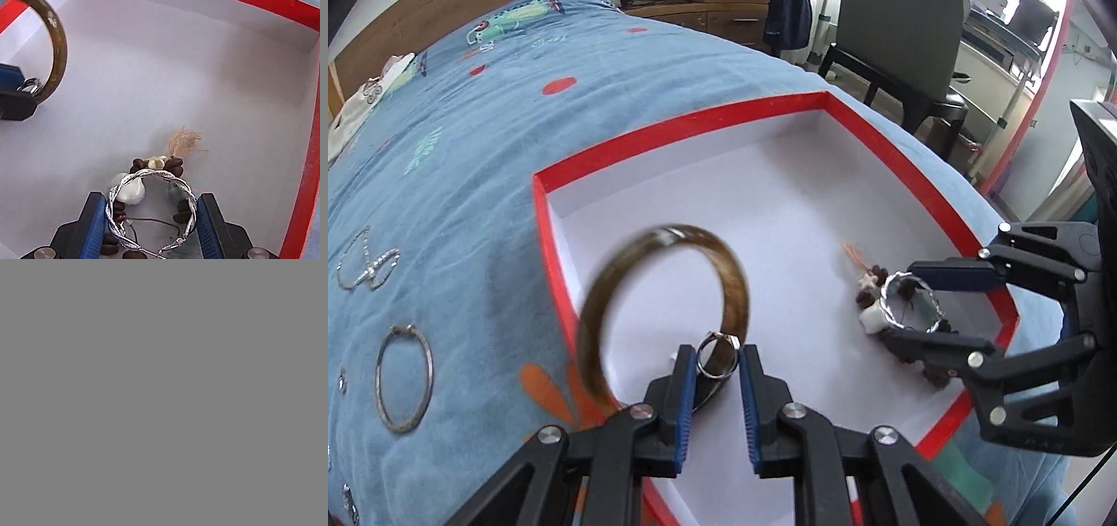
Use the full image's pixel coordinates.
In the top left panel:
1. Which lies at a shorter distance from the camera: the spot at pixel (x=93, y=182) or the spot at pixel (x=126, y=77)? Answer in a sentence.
The spot at pixel (x=93, y=182) is closer.
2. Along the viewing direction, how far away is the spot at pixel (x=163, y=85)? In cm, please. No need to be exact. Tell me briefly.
Depth: 17 cm.
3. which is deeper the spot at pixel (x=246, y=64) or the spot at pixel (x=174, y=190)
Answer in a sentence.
That would be the spot at pixel (x=246, y=64).
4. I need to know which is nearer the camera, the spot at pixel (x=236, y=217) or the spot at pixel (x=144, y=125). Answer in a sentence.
The nearer one is the spot at pixel (x=236, y=217).
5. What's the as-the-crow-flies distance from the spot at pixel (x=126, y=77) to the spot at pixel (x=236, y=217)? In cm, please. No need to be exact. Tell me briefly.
Approximately 10 cm.
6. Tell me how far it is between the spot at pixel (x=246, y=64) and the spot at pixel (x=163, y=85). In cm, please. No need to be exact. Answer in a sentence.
I get 6 cm.
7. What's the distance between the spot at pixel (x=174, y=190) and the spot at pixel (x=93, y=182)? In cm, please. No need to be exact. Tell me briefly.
Best guess: 4 cm.
